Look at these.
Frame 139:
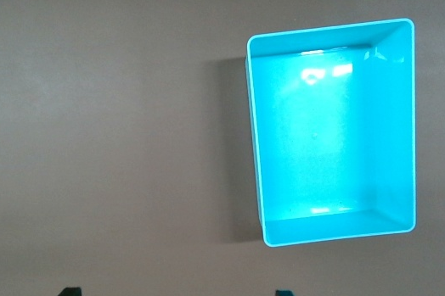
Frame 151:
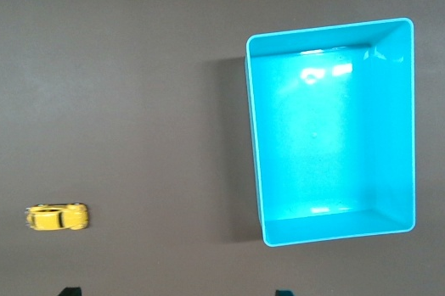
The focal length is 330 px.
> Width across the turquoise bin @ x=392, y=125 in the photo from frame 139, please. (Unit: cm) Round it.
24cm
